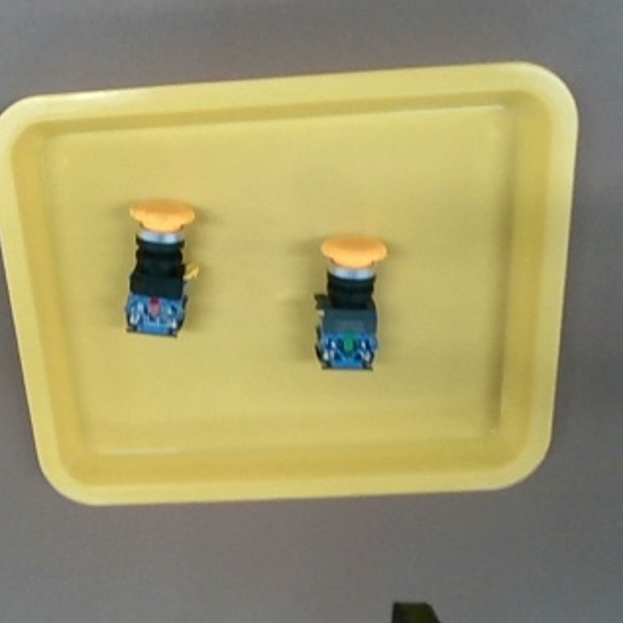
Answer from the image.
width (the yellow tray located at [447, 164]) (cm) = 33.2
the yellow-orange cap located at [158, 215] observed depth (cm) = 43.8
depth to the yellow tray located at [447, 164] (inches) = 17.9
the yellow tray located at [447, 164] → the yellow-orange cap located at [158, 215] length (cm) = 17.5
